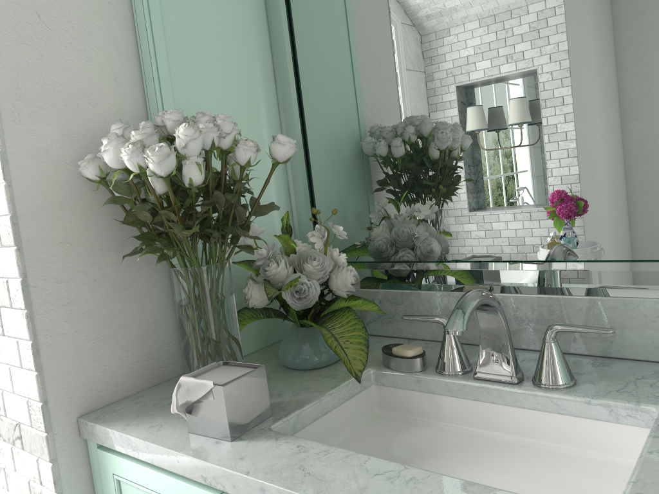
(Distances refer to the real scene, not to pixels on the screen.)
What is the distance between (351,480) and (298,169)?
1.01 meters

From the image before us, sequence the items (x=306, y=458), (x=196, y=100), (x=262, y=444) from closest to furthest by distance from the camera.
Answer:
(x=306, y=458)
(x=262, y=444)
(x=196, y=100)

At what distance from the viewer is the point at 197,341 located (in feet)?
3.97

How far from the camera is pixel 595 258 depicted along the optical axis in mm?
1228

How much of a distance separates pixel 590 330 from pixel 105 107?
1157mm

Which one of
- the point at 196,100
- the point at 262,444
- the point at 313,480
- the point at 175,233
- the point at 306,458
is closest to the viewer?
the point at 313,480

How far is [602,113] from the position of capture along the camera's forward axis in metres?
1.18

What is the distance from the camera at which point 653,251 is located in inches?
45.5

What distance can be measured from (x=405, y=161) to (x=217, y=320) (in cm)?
63

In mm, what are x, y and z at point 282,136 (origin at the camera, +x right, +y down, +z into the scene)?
(-102, -185, 1224)

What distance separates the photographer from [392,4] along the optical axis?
145 cm

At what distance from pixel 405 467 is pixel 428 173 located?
77cm

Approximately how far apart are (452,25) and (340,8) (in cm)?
34

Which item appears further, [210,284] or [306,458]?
[210,284]

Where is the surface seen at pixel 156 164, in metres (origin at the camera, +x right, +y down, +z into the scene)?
(-0.32, -0.11, 1.05)

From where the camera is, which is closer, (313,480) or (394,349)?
(313,480)

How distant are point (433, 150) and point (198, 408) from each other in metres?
0.82

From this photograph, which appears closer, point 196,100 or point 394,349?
point 394,349

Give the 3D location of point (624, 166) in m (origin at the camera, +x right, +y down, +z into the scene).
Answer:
(0.60, -0.12, 1.17)

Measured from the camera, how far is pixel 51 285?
123 centimetres

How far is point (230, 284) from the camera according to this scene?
4.11 feet

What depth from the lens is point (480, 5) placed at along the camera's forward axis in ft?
4.29

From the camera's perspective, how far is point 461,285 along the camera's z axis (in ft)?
4.66
